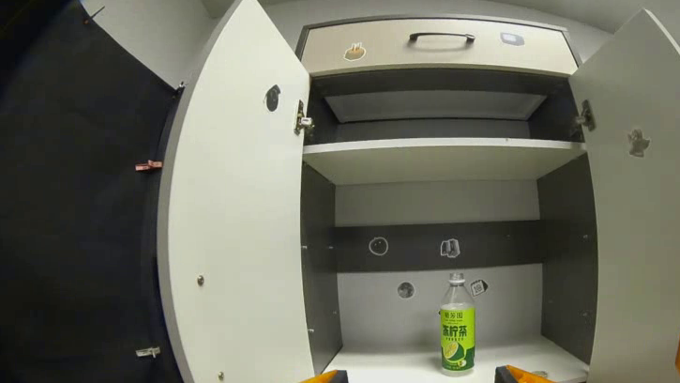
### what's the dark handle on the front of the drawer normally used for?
it's used for pulling the drawer open.

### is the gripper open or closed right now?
it's open, with its two fingers spread apart.

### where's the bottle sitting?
it's standing on the bottom of the open cabinet.

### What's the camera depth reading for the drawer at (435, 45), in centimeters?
Seen from the camera, the drawer at (435, 45) lies at a depth of 49.3 cm.

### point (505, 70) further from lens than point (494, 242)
no

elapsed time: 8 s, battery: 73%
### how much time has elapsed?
8 s

